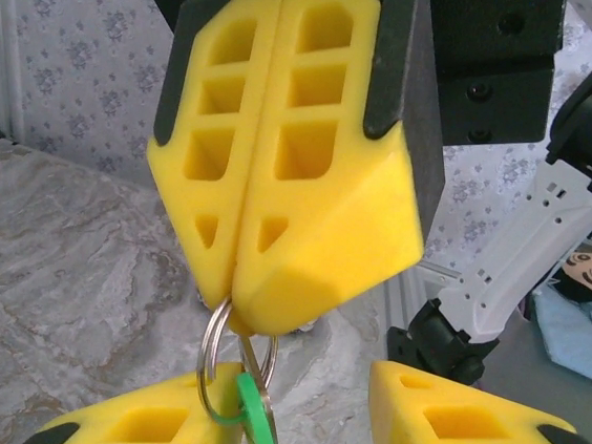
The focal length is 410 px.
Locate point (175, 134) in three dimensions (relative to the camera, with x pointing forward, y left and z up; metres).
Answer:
(0.081, 0.023, 0.017)

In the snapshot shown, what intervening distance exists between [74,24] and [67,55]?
0.174 feet

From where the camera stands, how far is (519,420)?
63 millimetres

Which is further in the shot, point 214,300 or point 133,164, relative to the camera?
point 133,164

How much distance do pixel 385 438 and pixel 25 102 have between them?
2.879ft

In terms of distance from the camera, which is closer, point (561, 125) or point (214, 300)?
point (214, 300)

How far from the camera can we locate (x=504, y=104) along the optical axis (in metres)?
0.108

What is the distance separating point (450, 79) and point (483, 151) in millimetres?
636

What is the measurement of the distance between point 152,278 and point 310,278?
53.1 cm

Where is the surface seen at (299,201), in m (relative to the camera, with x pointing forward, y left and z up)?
(0.065, -0.001, 0.003)

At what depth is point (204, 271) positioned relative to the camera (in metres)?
0.069

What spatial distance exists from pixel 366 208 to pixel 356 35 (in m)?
0.030

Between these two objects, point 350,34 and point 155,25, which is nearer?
point 350,34

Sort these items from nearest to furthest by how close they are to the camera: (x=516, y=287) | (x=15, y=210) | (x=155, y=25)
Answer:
(x=516, y=287) → (x=15, y=210) → (x=155, y=25)

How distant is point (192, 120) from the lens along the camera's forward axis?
0.262ft

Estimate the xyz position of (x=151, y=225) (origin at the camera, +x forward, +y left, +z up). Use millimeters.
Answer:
(644, 225, -5)

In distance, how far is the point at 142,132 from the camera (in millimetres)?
748

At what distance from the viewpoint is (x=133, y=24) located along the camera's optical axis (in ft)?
2.141

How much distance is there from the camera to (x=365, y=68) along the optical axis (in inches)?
2.65

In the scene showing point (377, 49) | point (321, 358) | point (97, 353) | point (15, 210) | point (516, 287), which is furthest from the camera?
point (15, 210)

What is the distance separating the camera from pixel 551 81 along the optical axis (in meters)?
0.102

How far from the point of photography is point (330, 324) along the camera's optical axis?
0.588m

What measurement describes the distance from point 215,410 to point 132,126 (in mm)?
758
